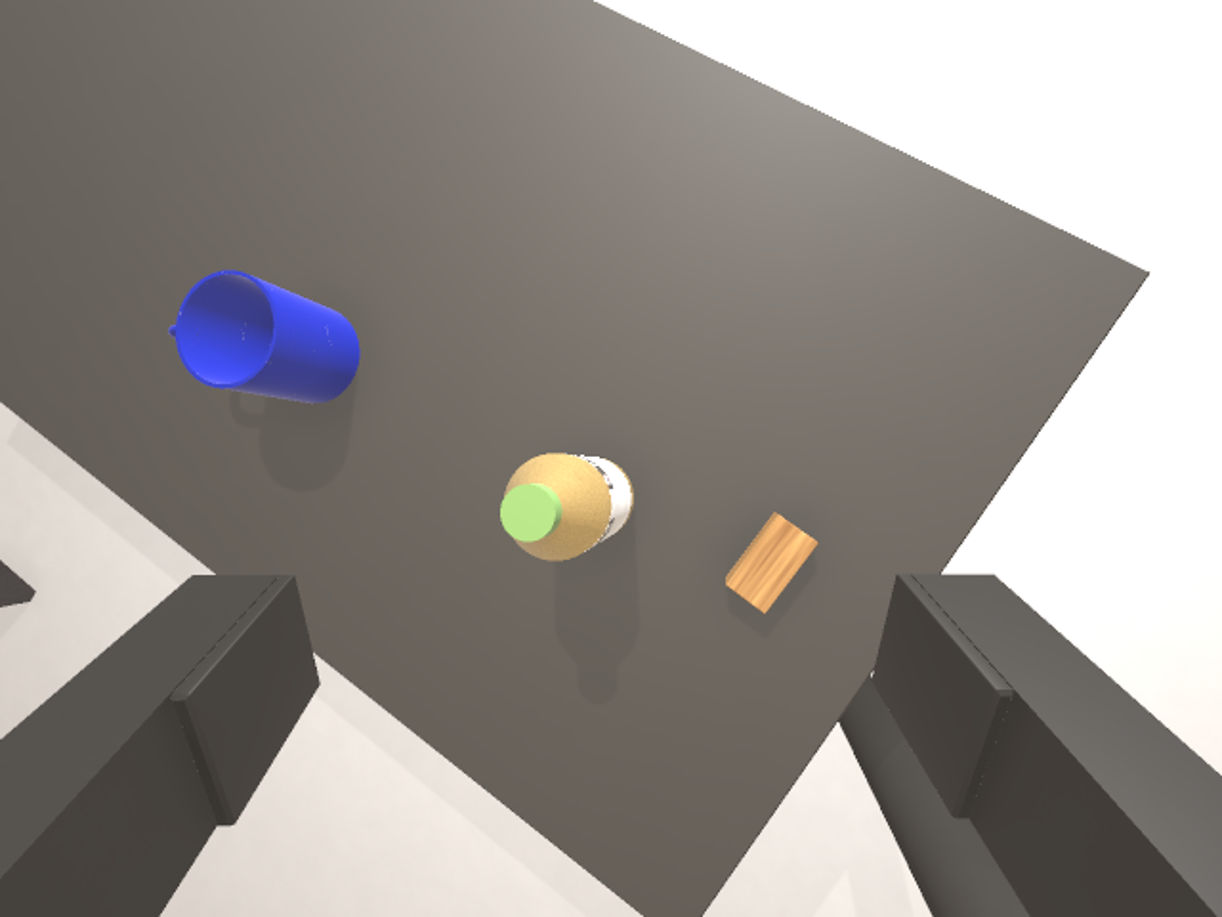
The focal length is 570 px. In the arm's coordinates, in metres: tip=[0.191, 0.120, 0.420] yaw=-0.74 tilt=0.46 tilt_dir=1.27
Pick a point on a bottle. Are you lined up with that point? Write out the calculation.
Bottle: pixel (569, 505)
Going straight down, the gripper lands at: (691, 505)
Error right in the image ≈ -0.061 m
Error up in the image ≈ 0.008 m
Image right, in the arm's axes = (cos(yaw), sin(yaw)) = (cos(-0.74), sin(-0.74)) = (0.738, -0.674)
Image up, in the arm's axes = (-sin(yaw), cos(yaw)) = (0.674, 0.738)
Move = error right * image right + error up * image up = -0.061 * (0.738, -0.674) + 0.008 * (0.674, 0.738) = (-0.040, 0.047) m
Target = tip + move = (0.191, 0.120) + (-0.040, 0.047) = (0.151, 0.167) m
Distance to move = sqrt((-0.040)^2 + 0.047^2) = 0.062 m
Lined up (within 0.02 m)? 0.062 >= 0.02, so no
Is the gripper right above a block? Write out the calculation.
Block: pixel (770, 562)
Going straight down, the gripper lands at: (691, 505)
Error right in the image ≈ 0.056 m
Error up in the image ≈ -0.038 m
Image right, in the arm's axes = (cos(yaw), sin(yaw)) = (cos(-0.74), sin(-0.74)) = (0.738, -0.674)
Image up, in the arm's axes = (-sin(yaw), cos(yaw)) = (0.674, 0.738)
Move = error right * image right + error up * image up = 0.056 * (0.738, -0.674) + (-0.038) * (0.674, 0.738) = (0.016, -0.066) m
Target = tip + move = (0.191, 0.120) + (0.016, -0.066) = (0.207, 0.054) m
Distance to move = sqrt(0.016^2 + (-0.066)^2) = 0.068 m
Lined up (within 0.02 m)? 0.068 >= 0.02, so no
